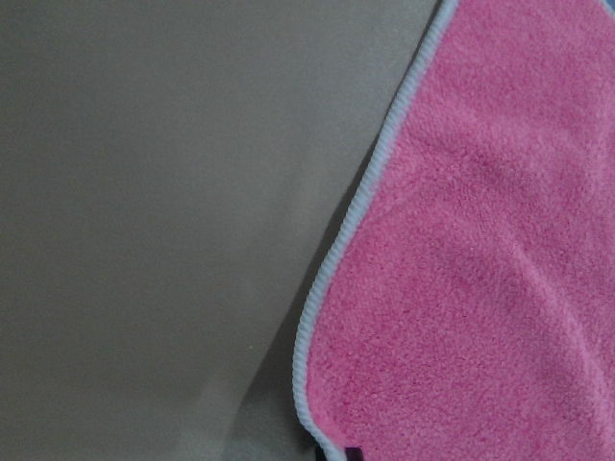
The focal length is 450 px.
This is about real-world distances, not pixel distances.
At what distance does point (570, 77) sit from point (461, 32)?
0.06 metres

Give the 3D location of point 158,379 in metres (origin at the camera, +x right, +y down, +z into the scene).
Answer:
(-0.049, 0.049, 0.147)

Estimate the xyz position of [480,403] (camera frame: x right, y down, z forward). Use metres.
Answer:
(0.075, 0.074, 0.192)

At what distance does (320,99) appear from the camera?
16.3 centimetres

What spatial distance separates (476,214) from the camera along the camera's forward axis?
18.7 centimetres

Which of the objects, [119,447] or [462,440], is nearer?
[119,447]

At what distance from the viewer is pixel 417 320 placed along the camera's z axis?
17.9 cm

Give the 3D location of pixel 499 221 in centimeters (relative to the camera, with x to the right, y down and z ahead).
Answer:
(8.2, -0.5, 19.1)

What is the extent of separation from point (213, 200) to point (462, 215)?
102 mm

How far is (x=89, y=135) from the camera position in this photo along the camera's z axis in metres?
0.14

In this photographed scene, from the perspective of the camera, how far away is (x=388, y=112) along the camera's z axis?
17.3 cm

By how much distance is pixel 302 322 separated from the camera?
0.16m

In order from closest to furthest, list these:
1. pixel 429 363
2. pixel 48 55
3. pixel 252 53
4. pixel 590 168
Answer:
pixel 48 55 < pixel 252 53 < pixel 429 363 < pixel 590 168

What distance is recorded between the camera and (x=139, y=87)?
141mm

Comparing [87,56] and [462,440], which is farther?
[462,440]

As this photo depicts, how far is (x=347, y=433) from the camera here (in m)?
0.17

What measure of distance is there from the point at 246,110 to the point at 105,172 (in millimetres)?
50

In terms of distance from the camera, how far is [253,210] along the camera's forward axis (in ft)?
0.51

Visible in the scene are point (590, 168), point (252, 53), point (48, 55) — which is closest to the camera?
point (48, 55)

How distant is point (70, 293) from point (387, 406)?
12.1cm

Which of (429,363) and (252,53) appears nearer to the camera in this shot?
(252,53)

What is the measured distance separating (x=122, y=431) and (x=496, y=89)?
0.19 meters

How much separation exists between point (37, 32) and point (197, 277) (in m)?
0.09
